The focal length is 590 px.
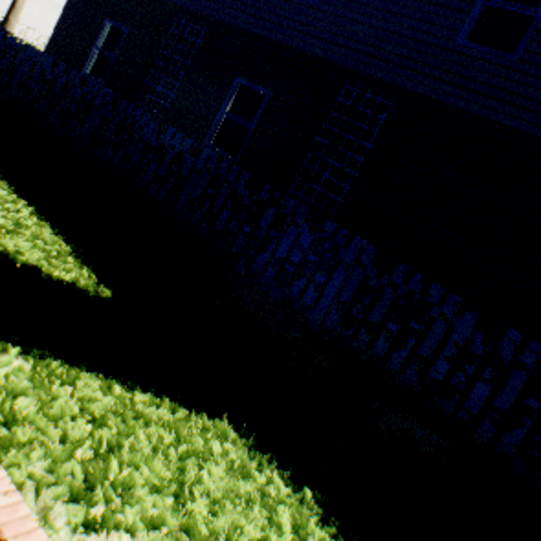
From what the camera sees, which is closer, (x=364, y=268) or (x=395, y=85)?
(x=364, y=268)

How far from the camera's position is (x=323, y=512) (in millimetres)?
3814

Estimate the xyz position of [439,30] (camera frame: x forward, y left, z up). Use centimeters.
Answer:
(956, -281, 406)

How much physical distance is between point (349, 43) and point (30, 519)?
9773 millimetres

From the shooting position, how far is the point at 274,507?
11.8ft

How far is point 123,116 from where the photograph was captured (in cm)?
910

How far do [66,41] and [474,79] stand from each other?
11.1m

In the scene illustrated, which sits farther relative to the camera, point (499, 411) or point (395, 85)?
point (395, 85)

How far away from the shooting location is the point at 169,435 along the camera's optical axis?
11.8 ft

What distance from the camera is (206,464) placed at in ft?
11.8

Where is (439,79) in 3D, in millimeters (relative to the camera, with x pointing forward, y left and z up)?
(9516, -2757, 3179)

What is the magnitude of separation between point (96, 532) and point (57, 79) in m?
9.21

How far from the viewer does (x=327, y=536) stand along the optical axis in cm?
357

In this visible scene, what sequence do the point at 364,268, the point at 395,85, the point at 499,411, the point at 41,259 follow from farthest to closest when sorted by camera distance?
the point at 395,85 > the point at 364,268 > the point at 499,411 > the point at 41,259

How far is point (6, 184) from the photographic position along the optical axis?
19.0 ft

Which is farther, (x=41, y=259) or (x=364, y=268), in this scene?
(x=364, y=268)

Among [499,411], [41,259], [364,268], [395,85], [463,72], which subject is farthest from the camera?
[395,85]

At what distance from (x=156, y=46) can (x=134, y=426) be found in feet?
38.2

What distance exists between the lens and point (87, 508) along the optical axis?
2.90 metres

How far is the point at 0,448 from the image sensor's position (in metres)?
2.83

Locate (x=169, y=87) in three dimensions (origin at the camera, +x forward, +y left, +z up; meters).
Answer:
(12.81, 2.32, 4.22)

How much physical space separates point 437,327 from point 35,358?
406 centimetres

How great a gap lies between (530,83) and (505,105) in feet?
1.53
